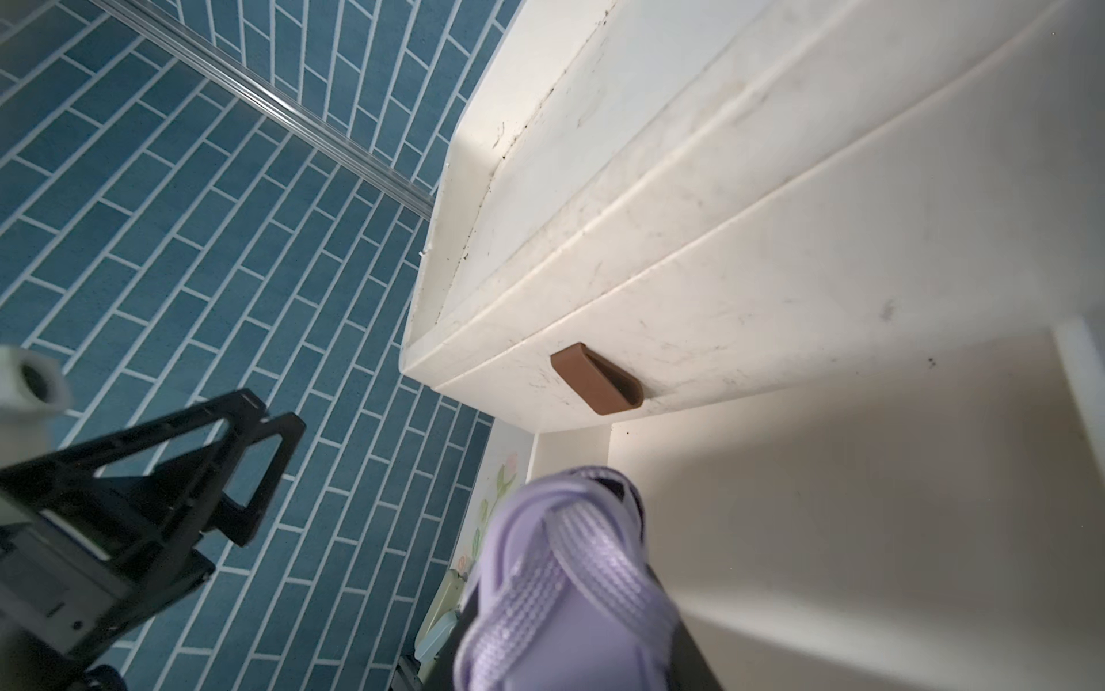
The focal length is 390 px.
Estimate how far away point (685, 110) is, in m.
0.08
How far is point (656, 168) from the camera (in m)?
0.08
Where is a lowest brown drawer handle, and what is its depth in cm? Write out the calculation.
Location: (604, 384)
Edges: (567, 347), (630, 409)
Size in the image = sqrt((630 - 567)**2 + (409 - 347)**2) = 88 px
Real size ~ 3.5 cm
Depth = focal length * real size / size in the image = 390 * 3.5 / 88 = 15.5 cm
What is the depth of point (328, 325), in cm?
66.5
